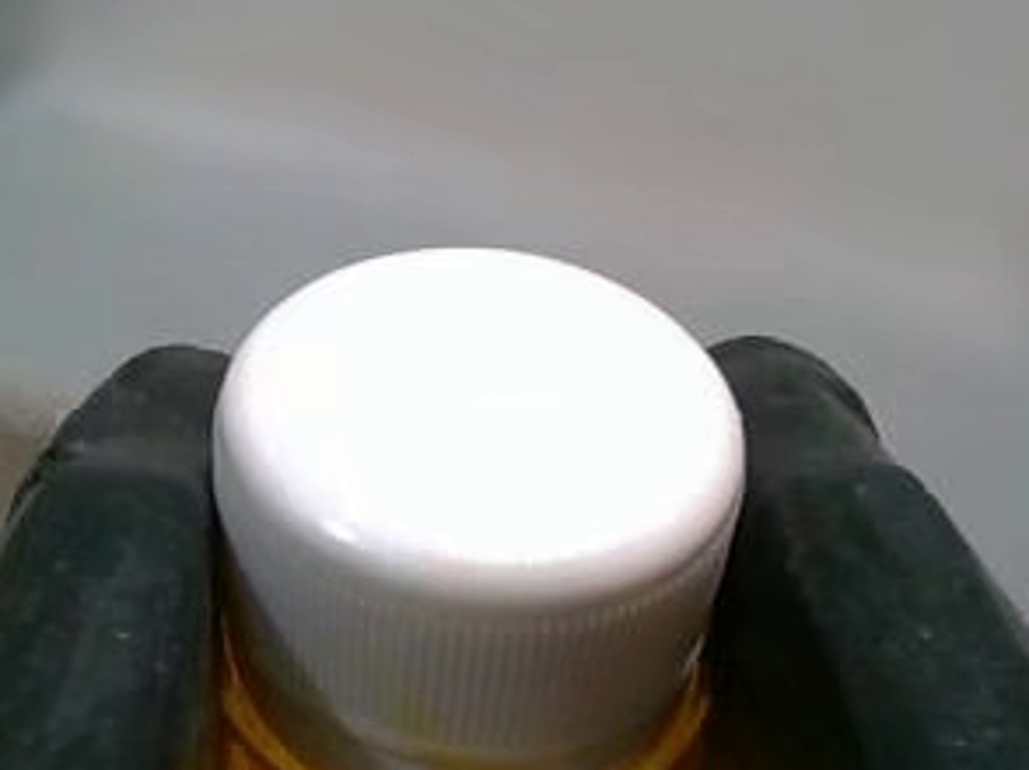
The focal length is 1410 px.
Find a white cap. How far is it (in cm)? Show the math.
Location: (470, 449)
Opposite edges: (225, 530), (729, 530)
Size in pixels = 729 - 225 = 504 px
Real size ~ 2.5 cm
Depth = focal length * real size / size in pixels = 1410 * 2.5 / 504 = 7.0 cm
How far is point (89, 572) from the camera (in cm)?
6.5
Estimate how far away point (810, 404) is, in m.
0.08
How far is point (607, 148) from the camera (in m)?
0.19
